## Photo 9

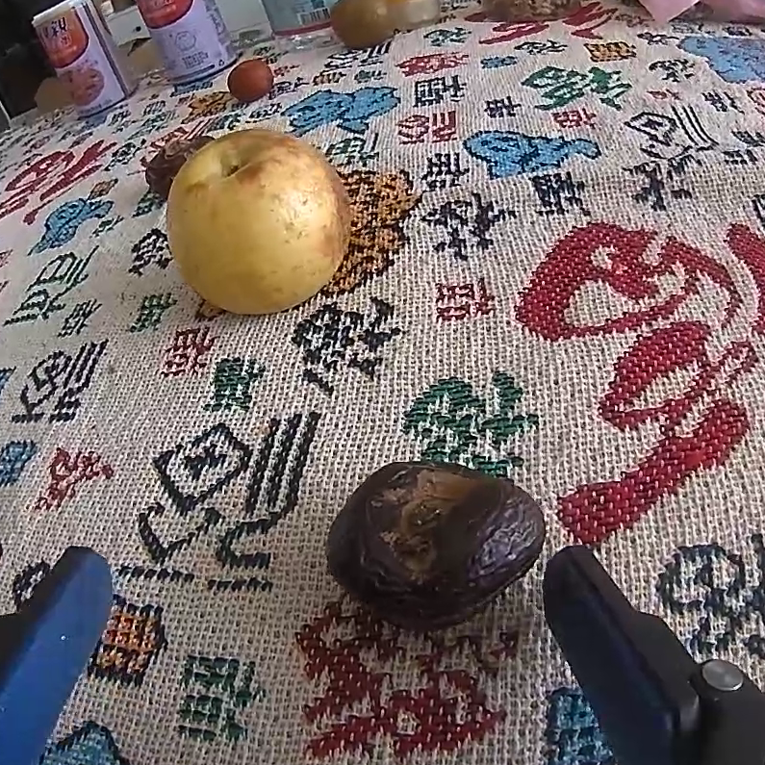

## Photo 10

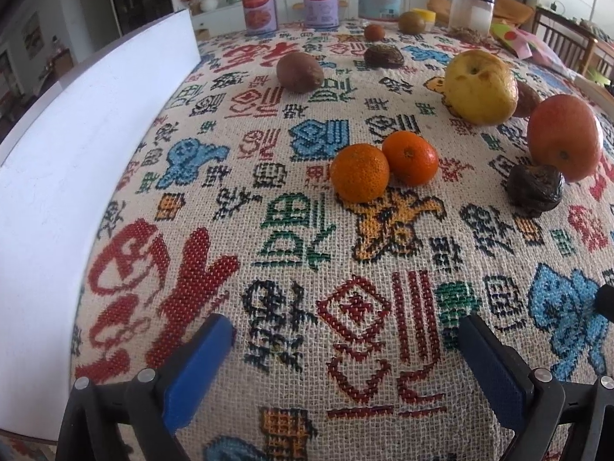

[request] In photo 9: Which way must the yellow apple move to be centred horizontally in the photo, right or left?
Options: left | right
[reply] right
